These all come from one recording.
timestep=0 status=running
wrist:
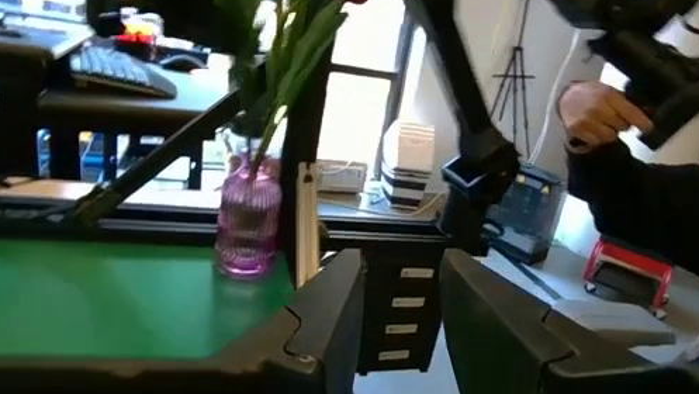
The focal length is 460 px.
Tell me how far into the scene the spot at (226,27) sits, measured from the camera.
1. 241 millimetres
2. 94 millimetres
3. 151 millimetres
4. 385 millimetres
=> 4
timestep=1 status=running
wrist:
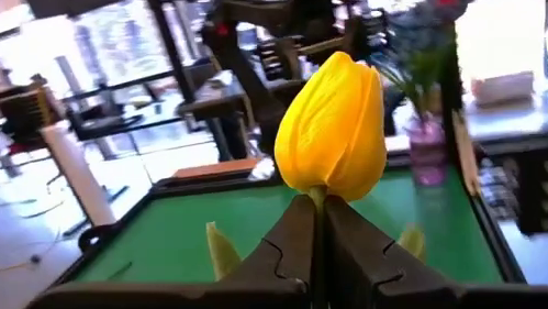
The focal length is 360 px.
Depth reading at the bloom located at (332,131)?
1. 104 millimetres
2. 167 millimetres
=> 1
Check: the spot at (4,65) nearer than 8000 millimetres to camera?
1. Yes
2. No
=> 1
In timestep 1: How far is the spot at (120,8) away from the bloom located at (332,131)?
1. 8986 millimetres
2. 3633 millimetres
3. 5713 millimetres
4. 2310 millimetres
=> 2
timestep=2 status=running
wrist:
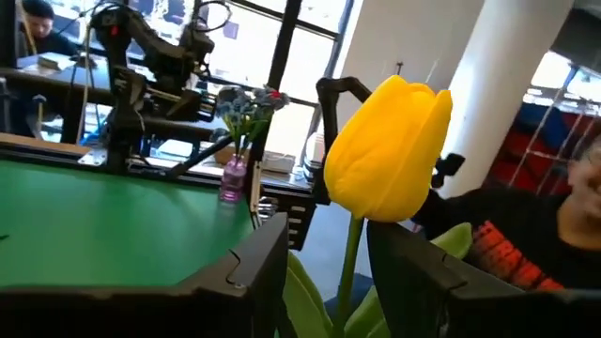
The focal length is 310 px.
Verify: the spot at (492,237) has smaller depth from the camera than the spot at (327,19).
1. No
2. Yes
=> 2
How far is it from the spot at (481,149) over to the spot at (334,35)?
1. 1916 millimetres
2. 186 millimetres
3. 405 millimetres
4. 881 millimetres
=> 1
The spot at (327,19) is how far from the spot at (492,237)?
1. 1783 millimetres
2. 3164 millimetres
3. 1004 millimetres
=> 2
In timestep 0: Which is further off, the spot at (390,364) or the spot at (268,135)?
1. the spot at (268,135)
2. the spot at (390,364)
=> 2
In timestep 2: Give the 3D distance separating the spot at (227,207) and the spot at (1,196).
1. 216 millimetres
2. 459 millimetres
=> 2
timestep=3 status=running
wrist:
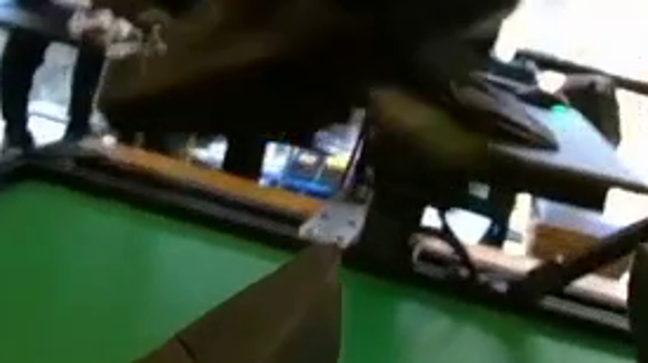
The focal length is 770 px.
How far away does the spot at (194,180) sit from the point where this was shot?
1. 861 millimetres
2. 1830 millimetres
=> 1
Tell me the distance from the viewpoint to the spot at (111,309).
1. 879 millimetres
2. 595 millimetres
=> 2
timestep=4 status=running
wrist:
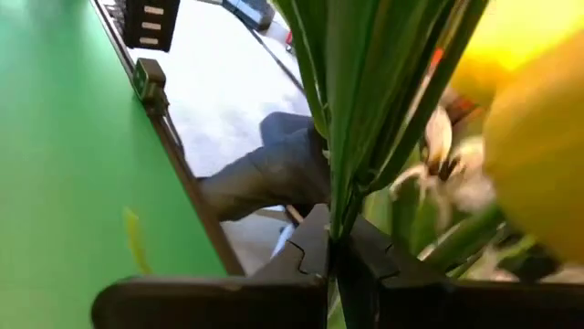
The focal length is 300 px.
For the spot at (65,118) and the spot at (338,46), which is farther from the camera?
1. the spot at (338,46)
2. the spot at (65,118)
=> 2
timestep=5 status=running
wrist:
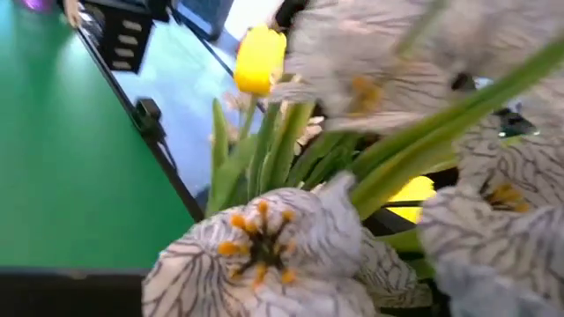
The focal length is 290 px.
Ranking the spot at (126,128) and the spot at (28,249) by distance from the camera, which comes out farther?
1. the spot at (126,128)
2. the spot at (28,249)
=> 1
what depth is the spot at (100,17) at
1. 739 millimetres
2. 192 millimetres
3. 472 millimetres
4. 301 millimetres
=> 1
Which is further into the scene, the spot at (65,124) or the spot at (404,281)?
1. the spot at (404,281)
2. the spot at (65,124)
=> 2
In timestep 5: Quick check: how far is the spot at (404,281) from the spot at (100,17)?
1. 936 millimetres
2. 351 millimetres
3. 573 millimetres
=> 1
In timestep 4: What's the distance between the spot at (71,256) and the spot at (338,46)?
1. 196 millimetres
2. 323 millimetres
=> 2
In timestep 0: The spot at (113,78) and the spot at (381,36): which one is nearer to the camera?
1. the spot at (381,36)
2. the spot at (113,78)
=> 2
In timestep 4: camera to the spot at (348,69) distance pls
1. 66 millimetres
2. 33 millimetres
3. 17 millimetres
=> 1
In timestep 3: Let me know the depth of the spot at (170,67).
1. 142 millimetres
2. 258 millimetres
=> 2
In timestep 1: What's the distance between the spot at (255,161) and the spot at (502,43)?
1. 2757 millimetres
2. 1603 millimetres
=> 1
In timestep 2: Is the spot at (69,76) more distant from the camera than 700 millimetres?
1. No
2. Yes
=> 2
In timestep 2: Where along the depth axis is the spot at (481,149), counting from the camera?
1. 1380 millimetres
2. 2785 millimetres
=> 2
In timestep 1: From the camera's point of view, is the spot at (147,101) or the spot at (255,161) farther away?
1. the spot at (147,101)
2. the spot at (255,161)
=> 1
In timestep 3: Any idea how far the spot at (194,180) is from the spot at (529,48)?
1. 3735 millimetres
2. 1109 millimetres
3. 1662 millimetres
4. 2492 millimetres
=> 4
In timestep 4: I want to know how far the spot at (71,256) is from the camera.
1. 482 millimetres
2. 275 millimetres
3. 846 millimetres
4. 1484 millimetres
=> 2
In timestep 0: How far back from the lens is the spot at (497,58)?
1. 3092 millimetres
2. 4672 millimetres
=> 1
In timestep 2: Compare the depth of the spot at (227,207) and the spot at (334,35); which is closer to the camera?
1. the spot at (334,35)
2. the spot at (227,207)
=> 2
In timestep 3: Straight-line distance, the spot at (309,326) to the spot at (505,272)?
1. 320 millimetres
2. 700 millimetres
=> 2
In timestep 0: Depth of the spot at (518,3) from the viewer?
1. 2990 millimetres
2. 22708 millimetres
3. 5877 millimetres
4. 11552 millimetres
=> 1
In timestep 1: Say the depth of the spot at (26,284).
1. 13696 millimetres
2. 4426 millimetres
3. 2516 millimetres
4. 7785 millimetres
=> 3
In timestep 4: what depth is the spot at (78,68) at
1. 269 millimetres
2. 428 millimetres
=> 2
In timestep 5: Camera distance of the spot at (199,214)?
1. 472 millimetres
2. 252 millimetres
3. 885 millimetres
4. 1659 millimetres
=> 1
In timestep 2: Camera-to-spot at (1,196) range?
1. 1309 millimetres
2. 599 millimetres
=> 2
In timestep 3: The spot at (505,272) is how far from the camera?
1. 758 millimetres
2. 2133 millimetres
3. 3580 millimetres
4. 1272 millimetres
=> 1
